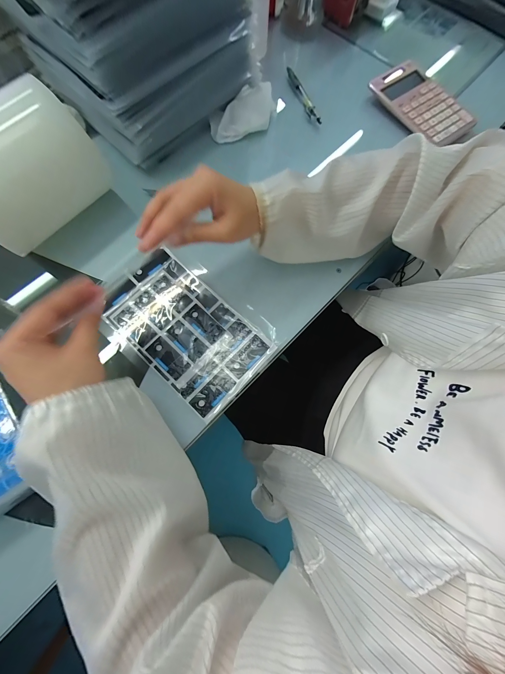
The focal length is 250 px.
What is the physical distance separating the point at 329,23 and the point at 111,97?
50.9 cm

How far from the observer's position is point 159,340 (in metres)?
0.33

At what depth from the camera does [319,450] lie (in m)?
0.43

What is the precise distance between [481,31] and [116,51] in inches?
27.69

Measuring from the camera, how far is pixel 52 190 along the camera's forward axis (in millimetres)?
323

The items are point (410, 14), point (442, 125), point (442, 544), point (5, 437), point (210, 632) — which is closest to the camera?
point (442, 544)

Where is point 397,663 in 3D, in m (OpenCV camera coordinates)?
(0.077, 0.174, 0.131)

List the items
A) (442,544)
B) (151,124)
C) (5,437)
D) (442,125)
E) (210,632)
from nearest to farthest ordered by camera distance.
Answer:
(442,544) < (210,632) < (5,437) < (151,124) < (442,125)

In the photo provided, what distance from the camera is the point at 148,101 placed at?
34.3 cm

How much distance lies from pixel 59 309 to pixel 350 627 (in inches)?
12.33

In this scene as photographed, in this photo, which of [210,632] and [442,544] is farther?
[210,632]

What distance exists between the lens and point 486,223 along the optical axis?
0.23 m

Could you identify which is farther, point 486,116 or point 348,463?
point 486,116

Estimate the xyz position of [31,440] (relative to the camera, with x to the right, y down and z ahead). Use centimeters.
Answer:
(-15.4, 7.2, 17.2)

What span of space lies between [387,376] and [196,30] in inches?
20.01

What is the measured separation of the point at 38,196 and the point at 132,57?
0.678ft

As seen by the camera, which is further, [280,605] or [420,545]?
[280,605]

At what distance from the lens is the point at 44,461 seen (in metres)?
0.17

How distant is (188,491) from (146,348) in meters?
0.18

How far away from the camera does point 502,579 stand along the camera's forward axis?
12.3 cm

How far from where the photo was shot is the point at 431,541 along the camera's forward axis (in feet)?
0.50

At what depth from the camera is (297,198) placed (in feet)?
0.83

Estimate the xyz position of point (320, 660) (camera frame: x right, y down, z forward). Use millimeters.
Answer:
(43, 204, 156)
